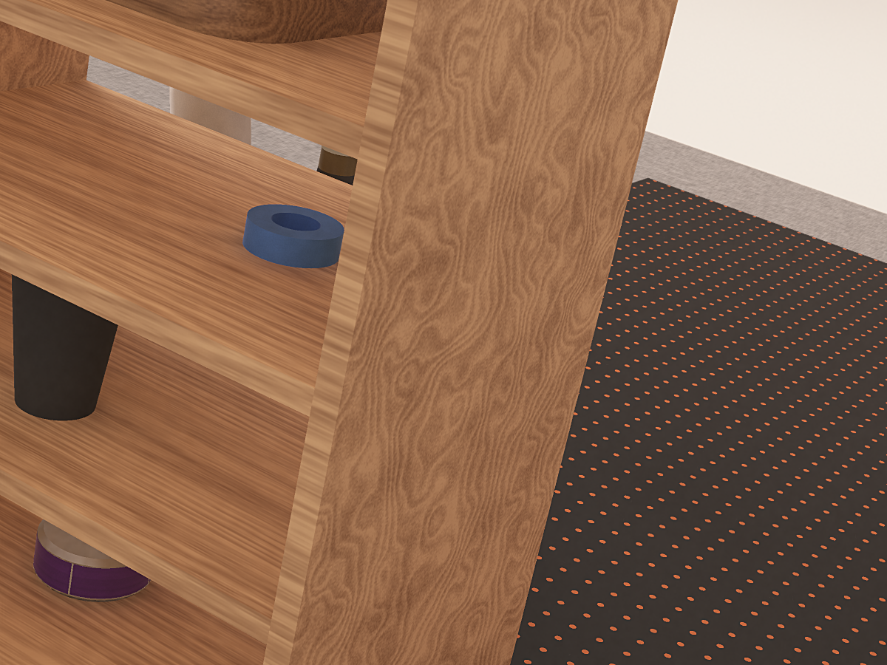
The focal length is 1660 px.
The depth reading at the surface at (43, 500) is 39.7 in.
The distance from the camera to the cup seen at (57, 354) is 42.2 in.
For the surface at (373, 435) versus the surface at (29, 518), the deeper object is the surface at (29, 518).
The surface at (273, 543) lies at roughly 39.6 in from the camera.
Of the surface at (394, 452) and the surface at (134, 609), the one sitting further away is the surface at (134, 609).
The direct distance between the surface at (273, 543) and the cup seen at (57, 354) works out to 7.7 in.
